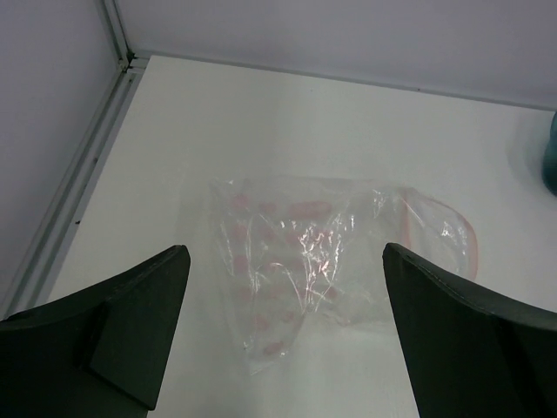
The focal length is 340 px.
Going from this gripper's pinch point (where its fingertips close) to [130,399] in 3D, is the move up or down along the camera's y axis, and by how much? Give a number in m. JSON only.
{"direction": "down", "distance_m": 0.035}

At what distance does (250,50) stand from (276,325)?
0.532 meters

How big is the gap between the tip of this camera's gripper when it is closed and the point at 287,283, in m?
0.319

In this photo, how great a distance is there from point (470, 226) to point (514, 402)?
53.6cm

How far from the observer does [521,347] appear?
62 millimetres

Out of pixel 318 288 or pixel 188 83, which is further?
pixel 188 83

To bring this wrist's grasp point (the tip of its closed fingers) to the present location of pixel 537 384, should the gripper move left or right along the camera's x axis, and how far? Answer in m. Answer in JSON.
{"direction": "right", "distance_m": 0.044}

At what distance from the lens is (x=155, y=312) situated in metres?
0.112

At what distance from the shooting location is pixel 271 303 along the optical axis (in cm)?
44.2

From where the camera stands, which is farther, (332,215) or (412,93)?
(412,93)

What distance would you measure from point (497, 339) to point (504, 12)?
2.394ft

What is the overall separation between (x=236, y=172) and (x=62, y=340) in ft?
1.592

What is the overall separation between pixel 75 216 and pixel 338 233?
380 mm

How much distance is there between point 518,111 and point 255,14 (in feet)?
1.885

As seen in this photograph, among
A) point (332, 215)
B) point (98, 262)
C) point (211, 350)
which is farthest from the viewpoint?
point (332, 215)

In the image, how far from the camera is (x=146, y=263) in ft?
0.391

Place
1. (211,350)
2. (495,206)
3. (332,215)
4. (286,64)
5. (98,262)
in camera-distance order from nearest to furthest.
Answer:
(211,350), (98,262), (332,215), (495,206), (286,64)

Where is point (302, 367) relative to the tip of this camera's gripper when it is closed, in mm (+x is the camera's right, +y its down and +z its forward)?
(22, 171, 257)

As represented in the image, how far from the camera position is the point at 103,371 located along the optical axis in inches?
3.20

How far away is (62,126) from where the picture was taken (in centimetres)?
52.8

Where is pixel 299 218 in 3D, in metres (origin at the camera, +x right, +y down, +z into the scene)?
(0.025, 0.013, 0.513)

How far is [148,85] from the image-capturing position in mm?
627

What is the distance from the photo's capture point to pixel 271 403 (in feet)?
1.257

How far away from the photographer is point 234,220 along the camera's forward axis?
0.499m

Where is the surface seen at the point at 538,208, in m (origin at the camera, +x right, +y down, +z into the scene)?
(0.438, -0.002, 0.577)

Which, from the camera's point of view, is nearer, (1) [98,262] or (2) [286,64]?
(1) [98,262]

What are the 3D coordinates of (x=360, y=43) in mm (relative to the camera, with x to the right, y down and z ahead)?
(150, -321, 652)
